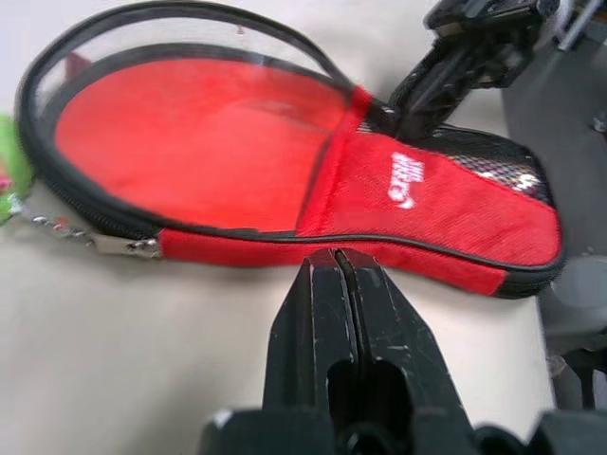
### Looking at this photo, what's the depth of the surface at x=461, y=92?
20 cm

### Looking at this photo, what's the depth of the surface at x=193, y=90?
20 cm

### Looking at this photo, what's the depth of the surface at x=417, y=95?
21 cm

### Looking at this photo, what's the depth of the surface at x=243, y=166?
18 cm

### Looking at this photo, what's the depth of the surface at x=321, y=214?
16 cm

